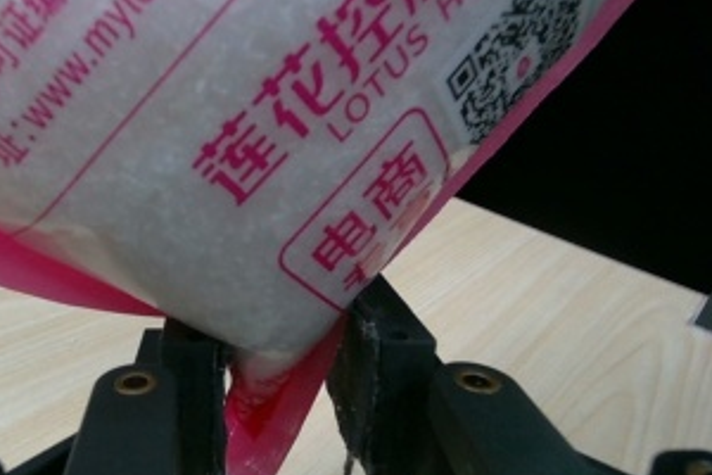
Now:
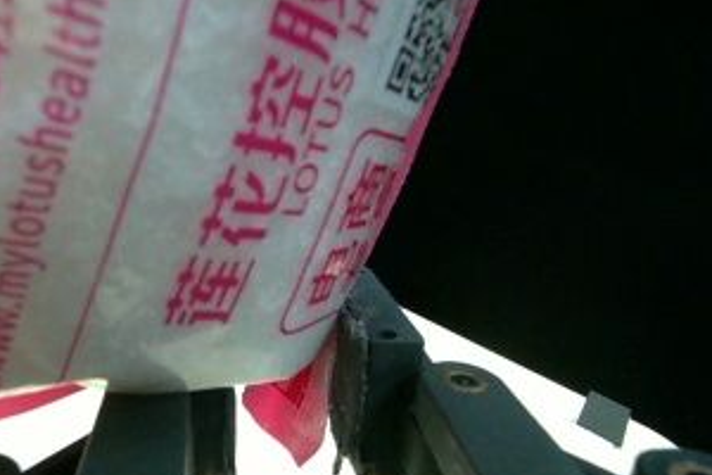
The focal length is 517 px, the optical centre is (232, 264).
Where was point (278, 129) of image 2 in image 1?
moved
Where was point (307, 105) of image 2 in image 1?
moved
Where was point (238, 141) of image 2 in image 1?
moved
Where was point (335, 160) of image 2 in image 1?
moved
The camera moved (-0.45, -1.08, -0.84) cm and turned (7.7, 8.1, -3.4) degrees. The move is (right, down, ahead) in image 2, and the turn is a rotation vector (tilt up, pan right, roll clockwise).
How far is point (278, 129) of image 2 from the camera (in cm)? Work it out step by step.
Same point in image 1: it moved, so can't triangulate
Estimated depth ≈ 5.3 cm
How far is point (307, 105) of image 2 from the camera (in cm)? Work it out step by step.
Same point in image 1: it moved, so can't triangulate
Estimated depth ≈ 5.3 cm
